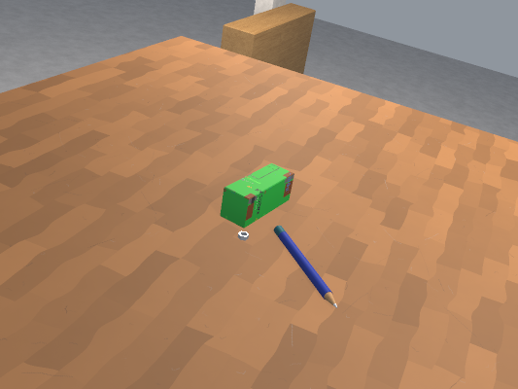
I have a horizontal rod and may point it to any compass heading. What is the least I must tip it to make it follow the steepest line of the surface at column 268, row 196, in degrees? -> 90
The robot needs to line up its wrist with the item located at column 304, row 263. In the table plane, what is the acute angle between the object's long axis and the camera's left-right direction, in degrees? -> 67
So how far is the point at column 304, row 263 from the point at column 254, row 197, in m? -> 0.093
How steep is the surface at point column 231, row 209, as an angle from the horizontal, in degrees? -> 90
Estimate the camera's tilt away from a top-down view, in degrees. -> 61
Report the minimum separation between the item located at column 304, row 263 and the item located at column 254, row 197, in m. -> 0.027
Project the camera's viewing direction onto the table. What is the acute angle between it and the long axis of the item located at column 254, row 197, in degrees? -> 30
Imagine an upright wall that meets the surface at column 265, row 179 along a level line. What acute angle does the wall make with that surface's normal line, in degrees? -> 0
